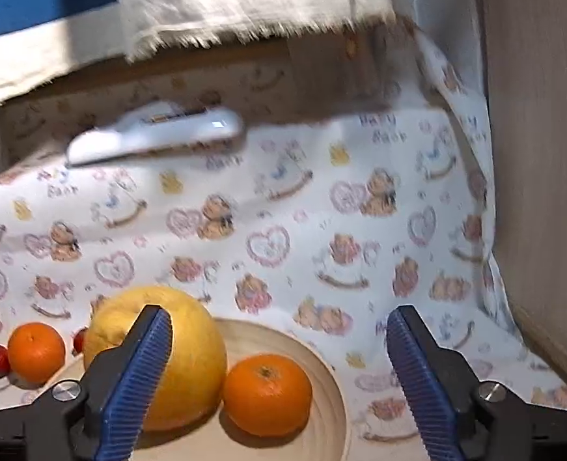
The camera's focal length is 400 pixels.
- At what distance from the camera does the pomelo seen at column 183, row 354 appear, in mm? No need to be exact.
- Roughly 196 mm.
- Find which of the cloth seen at column 280, row 224 and the spot at pixel column 127, row 94 lies farther from the camera.
- The spot at pixel column 127, row 94 sits farther back.
- For this image, is the spot at pixel column 400, row 96 less than 100 mm away from the camera? (Y/N)
- N
- How much is the distance from the cloth seen at column 280, row 224 to the spot at pixel column 459, row 41, in mm? No need to be exact.
- The distance is about 228 mm.
- is the camera less than 400 mm away from the spot at pixel column 515, row 160
(Y/N)
- Y
- Tell me the distance from the viewpoint to the spot at pixel column 487, row 6. Report lengths in mm. No need to be exact.
- The depth is 254 mm.
- Tell which is farther away: the spot at pixel column 58, row 98 or the spot at pixel column 459, row 41.
- My answer is the spot at pixel column 58, row 98.
- Looking at this photo, what's the depth of the spot at pixel column 62, row 58, in mm? No need to be exact.
- I'd estimate 261 mm.
